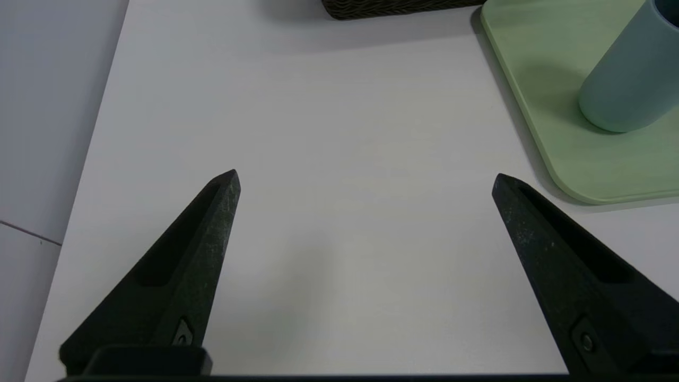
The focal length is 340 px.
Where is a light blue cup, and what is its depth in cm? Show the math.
Location: (632, 80)
Endpoints: (628, 23), (628, 131)
Size in the image = 131 − 23 = 108 px
Physical size ≈ 9.0 cm
Depth = focal length × physical size ÷ size in the image = 340 × 9.0 ÷ 108 = 28.3 cm
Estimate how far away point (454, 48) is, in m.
0.371
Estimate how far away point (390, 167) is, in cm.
30.6
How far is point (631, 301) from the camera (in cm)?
7.0
